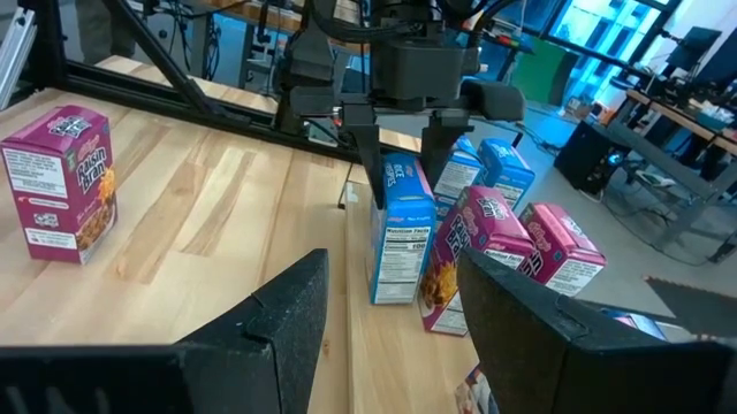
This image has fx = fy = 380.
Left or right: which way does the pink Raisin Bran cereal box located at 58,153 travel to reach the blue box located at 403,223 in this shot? right
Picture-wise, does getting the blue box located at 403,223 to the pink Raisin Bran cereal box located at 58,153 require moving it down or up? up
